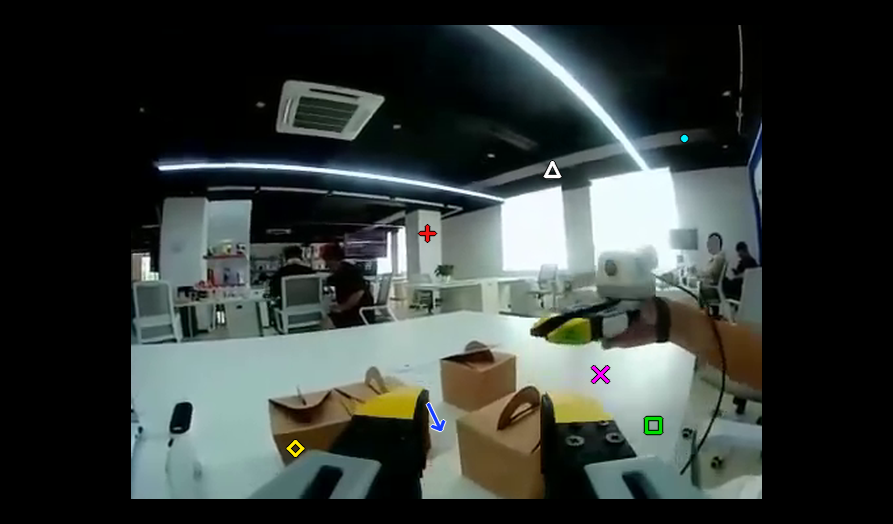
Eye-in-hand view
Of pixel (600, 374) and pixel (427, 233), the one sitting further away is pixel (427, 233).
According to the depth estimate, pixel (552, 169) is 4.290 m from the camera.
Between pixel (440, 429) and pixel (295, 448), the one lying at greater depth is pixel (440, 429).
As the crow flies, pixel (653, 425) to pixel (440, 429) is 0.322 m.
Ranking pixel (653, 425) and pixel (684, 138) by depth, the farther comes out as pixel (684, 138).
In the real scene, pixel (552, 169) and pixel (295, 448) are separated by 4.859 m, point to point.
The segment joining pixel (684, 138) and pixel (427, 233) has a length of 5.127 m.
